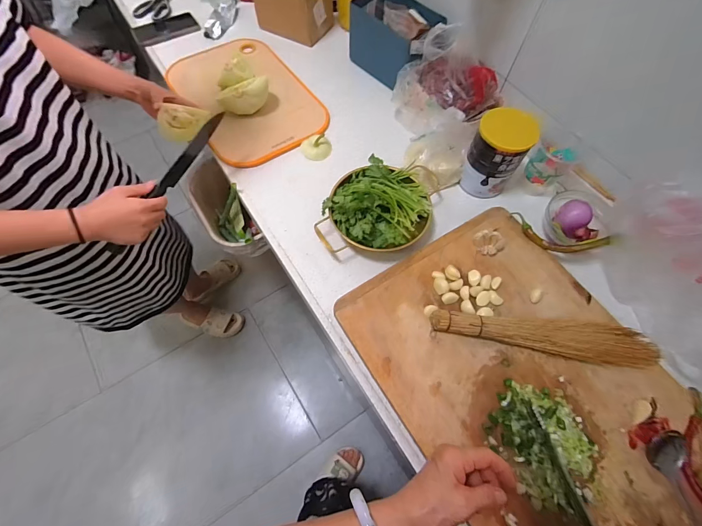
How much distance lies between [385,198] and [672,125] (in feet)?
1.586

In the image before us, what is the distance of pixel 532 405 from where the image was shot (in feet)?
1.653

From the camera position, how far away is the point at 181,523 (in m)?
1.104

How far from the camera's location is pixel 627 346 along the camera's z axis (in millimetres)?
528

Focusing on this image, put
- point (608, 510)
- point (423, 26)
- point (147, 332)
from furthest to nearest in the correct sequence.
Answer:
point (147, 332)
point (423, 26)
point (608, 510)

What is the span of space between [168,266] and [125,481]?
0.807m

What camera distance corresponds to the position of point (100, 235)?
51.6 cm

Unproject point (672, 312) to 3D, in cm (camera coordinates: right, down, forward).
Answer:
(53.1, 8.1, 55.6)

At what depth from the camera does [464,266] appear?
60.0cm

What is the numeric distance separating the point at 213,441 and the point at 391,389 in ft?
3.255

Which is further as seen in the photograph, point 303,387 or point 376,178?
point 303,387

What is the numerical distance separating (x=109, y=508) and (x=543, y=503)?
133.3cm

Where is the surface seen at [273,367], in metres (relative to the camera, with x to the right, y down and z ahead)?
(-0.298, 0.403, 1.300)

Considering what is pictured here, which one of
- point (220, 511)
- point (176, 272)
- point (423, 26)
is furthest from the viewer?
point (220, 511)

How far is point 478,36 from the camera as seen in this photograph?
0.715 m

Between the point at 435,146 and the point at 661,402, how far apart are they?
1.820 ft

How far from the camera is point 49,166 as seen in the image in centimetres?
57.5

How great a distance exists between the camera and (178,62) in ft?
2.825

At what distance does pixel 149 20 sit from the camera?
93.5cm

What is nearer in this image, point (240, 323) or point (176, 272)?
point (176, 272)

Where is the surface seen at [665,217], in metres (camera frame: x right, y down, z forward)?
(0.459, -0.067, 0.491)

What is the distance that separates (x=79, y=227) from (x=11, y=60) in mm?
279

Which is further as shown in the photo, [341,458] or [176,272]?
[341,458]
